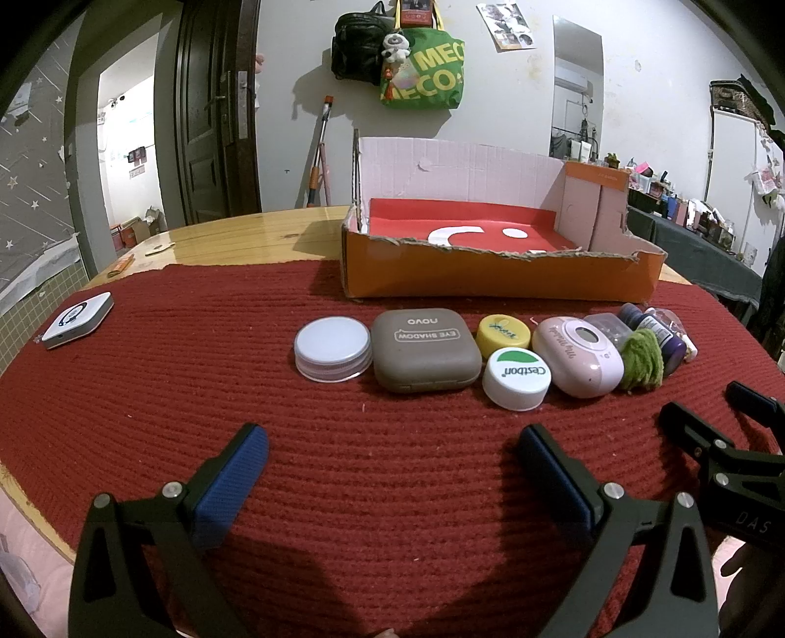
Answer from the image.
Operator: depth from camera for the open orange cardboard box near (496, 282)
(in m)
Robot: Approximately 0.183 metres.
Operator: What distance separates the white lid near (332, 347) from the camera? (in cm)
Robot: Approximately 13.9 centimetres.
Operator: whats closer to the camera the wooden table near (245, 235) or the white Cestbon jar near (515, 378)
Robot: The white Cestbon jar.
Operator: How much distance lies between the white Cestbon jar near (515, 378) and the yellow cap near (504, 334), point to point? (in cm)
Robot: Approximately 3.3 centimetres.
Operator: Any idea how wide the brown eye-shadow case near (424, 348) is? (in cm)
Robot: Approximately 4.7 centimetres.
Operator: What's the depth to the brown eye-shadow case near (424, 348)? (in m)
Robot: Approximately 0.130 metres.
